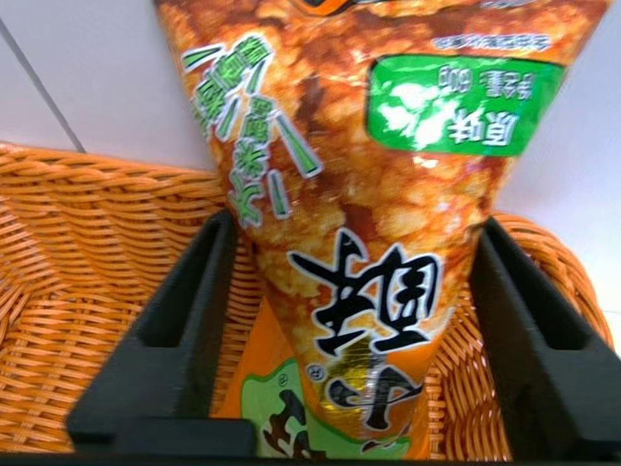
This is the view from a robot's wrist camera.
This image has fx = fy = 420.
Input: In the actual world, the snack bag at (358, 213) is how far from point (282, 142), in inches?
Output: 0.8 in
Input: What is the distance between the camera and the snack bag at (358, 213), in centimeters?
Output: 8.6 cm
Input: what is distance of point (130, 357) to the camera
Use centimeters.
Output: 7.6 cm
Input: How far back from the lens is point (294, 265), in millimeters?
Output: 94 mm
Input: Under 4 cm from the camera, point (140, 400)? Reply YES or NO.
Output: NO
